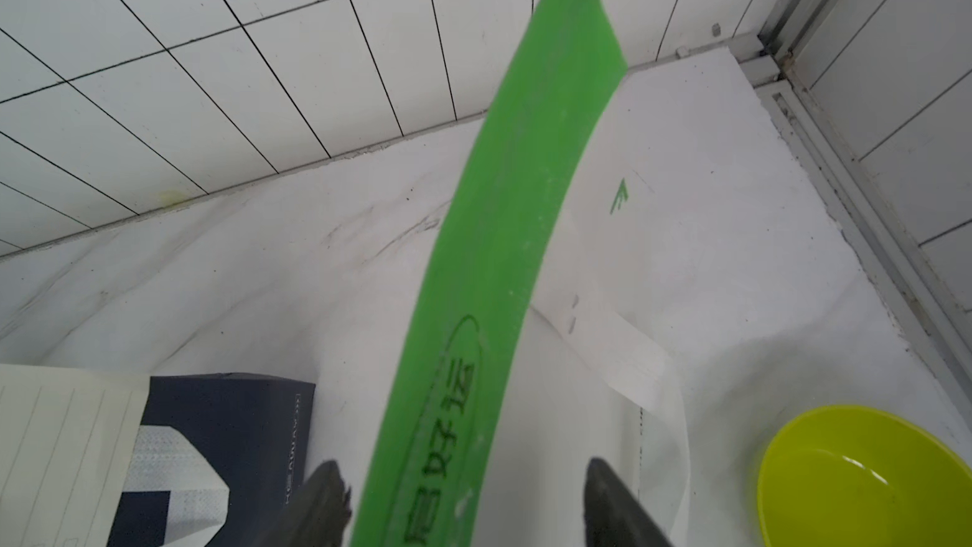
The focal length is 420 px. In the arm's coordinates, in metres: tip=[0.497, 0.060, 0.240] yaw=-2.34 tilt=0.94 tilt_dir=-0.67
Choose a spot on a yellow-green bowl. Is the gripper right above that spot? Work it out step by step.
Yellow-green bowl: pixel (883, 522)
Where the gripper would land: (464, 484)
Gap right in the picture ≈ 0.220 m
Gap up in the picture ≈ -0.019 m
Picture right, in the arm's axes = (cos(yaw), sin(yaw)) = (cos(-2.34), sin(-2.34)) = (-0.696, -0.718)
Picture up, in the arm's axes = (-sin(yaw), cos(yaw)) = (0.718, -0.696)
Move = gap right × picture right + gap up × picture up = 0.220 × (-0.696, -0.718) + (-0.019) × (0.718, -0.696) = (-0.167, -0.145) m
Goal = tip + move = (0.497, 0.060) + (-0.167, -0.145) = (0.330, -0.085) m
Distance to move = √((-0.167)² + (-0.145)²) = 0.221 m
Lined up (within 0.02 m)? 0.221 ≥ 0.02, so no
